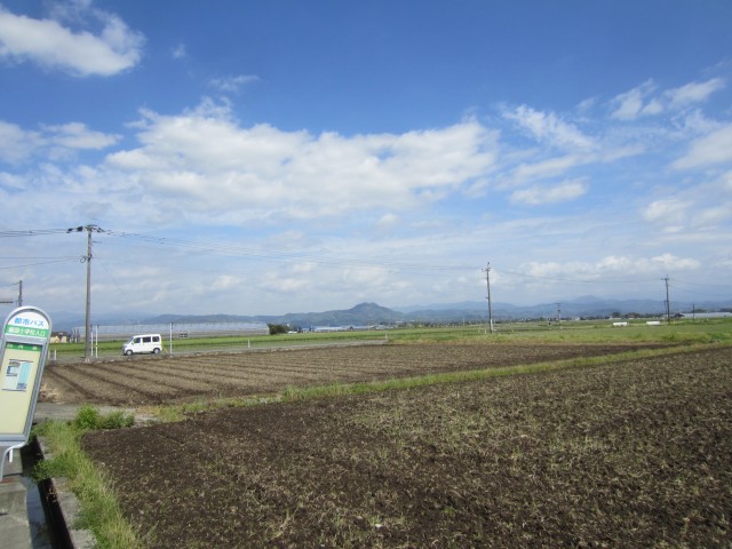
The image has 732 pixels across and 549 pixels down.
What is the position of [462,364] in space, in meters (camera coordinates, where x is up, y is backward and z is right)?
(-4.46, -25.28, 4.81)

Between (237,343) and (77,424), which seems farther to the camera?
(237,343)

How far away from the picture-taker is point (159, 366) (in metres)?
30.2

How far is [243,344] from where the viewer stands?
55.7 m

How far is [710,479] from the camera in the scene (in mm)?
6242

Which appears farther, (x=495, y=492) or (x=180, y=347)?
(x=180, y=347)

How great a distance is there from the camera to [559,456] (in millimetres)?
7363

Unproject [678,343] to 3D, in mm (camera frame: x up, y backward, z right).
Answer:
(-4419, -32469, 19976)

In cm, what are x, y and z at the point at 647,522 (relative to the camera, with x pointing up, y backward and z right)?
(-243, -499, 277)

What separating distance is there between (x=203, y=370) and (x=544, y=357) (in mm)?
18277

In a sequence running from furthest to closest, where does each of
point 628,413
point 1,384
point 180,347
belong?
point 180,347, point 628,413, point 1,384

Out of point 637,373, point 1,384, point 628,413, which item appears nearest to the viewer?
point 1,384

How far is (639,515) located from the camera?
517 cm

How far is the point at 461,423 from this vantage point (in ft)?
32.8

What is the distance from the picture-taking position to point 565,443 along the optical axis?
8.11 metres

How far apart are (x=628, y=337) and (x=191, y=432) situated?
3622cm

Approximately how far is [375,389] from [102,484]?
34.9ft

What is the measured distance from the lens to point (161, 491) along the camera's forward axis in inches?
260

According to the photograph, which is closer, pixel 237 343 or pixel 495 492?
pixel 495 492

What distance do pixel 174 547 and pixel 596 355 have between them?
26422 millimetres

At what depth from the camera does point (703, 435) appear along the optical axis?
27.8 ft

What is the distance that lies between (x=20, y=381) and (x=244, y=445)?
3654mm

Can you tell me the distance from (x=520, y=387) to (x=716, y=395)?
16.0 ft
